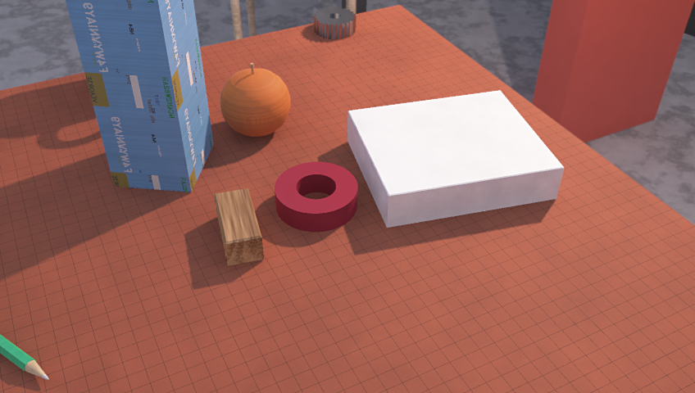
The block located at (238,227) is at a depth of 51.0cm.
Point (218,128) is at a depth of 65.4cm.
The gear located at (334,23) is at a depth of 78.7cm.
